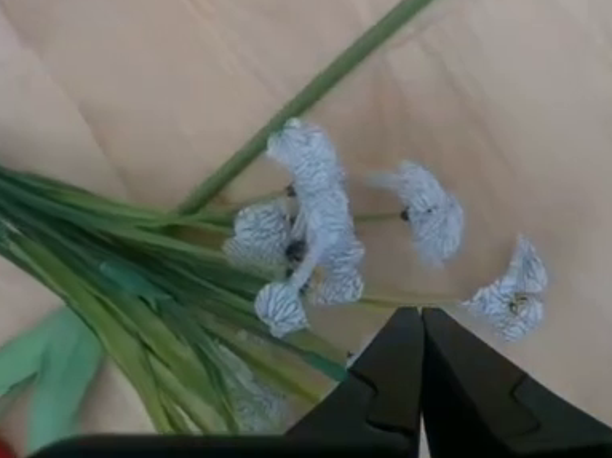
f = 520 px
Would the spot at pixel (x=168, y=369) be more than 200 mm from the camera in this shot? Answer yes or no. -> no
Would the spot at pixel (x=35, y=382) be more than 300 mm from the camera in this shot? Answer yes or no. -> no
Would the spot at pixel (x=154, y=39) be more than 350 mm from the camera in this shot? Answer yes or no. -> no
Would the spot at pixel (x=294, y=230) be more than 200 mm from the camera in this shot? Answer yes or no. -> no
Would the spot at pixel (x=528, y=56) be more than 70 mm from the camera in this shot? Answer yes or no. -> yes
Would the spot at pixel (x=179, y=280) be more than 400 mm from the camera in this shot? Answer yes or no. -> no
